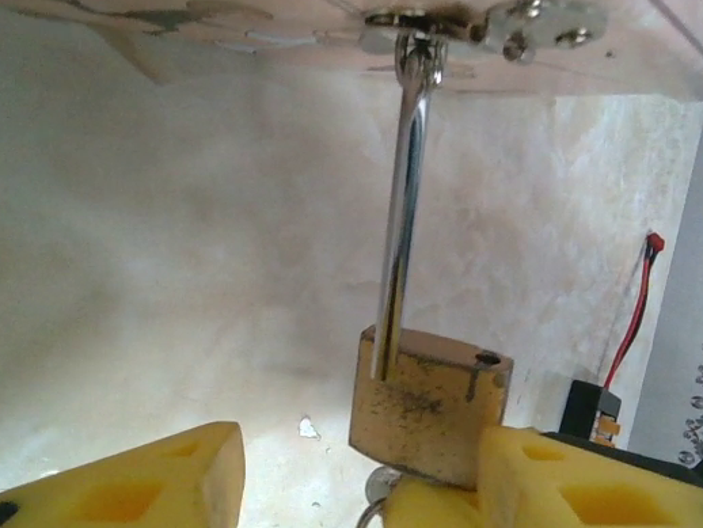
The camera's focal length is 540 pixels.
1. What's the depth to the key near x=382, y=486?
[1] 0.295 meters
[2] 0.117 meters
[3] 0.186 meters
2
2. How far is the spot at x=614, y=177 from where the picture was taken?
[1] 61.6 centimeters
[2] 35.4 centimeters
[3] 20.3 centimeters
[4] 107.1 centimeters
2
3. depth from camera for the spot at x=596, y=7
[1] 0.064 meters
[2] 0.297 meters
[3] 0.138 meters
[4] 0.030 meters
1
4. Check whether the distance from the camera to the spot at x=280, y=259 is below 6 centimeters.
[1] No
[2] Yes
1
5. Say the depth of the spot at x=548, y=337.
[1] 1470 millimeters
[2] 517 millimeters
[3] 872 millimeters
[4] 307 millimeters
4
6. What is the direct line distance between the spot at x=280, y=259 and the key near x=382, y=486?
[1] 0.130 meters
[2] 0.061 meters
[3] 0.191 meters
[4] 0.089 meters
2
